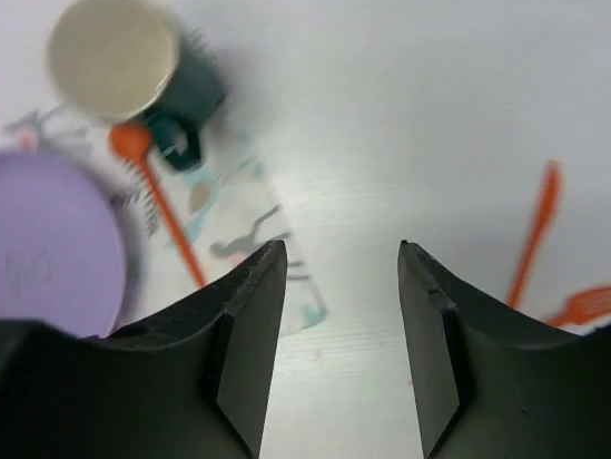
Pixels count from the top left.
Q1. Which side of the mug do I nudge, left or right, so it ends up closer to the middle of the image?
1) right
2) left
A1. 2)

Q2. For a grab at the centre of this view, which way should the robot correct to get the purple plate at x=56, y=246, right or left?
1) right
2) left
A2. 2)

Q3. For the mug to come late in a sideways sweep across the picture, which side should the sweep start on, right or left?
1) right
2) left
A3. 1)

